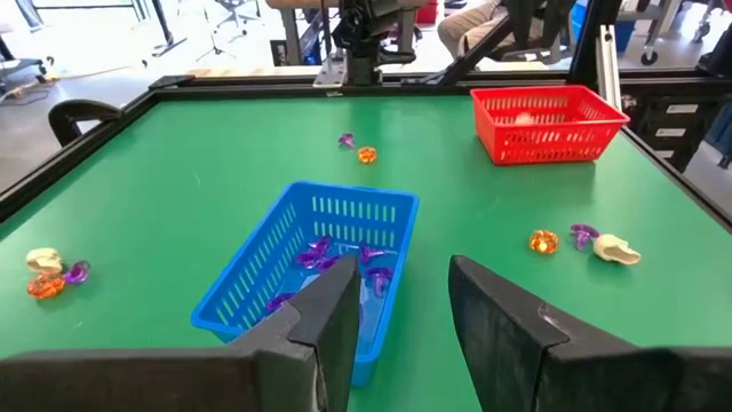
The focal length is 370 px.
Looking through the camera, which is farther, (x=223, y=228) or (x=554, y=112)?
(x=554, y=112)

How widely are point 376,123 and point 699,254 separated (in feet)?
1.304

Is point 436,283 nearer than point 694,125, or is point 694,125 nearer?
point 436,283

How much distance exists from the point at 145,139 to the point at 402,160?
0.375 m

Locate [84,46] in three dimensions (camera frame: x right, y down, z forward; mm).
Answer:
(-2742, -1563, 3521)

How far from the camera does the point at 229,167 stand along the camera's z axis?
0.462 m

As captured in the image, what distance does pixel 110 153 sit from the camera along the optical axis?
499mm

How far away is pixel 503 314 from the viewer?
2.78 inches

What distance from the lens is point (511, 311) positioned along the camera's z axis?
0.230ft

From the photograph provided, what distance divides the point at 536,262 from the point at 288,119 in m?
0.412

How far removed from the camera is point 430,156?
0.468 meters

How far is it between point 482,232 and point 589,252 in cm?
9.4

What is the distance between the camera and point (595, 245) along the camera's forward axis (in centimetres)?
31.9

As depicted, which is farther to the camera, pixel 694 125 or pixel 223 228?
pixel 694 125

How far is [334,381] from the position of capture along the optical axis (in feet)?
0.238

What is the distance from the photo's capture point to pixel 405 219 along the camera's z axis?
1.009ft

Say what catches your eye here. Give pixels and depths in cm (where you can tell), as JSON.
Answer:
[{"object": "red tray", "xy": [547, 124]}, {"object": "blue tray", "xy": [307, 268], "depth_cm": 31.1}]

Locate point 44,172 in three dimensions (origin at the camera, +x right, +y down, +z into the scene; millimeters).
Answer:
(-389, -44, 438)
